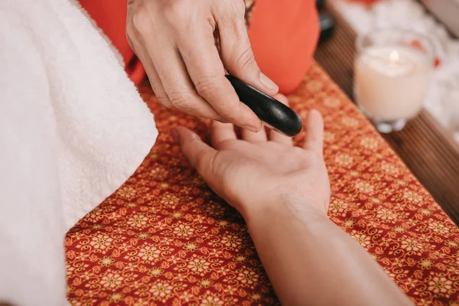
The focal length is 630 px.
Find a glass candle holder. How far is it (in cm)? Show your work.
Location: (392, 76)
Endpoints: (383, 132), (399, 30)
Span in the image = √((399 − 383)² + (132 − 30)²) = 103 px
True span ≈ 8.8 cm
Distance from the camera = focal length × true span / span in the image = 630 × 8.8 / 103 = 53.8 cm
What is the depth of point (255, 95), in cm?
35.8
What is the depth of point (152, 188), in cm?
41.2
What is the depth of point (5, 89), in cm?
32.1
